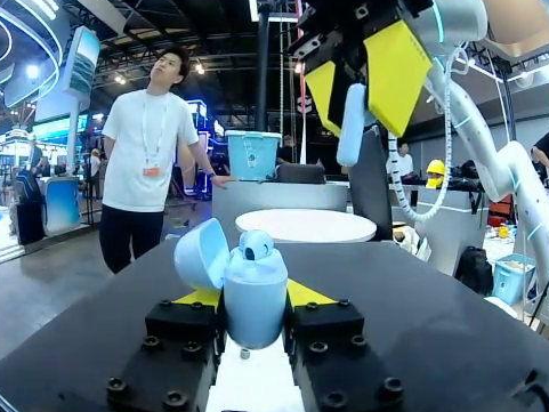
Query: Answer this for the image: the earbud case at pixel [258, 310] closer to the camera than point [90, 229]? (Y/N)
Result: Y
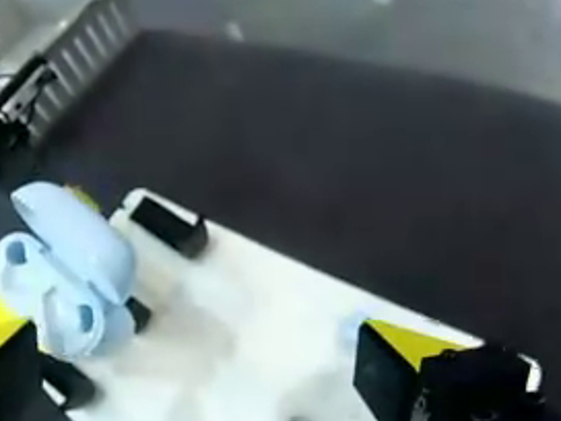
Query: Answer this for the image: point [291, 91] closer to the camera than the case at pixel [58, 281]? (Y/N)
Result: N
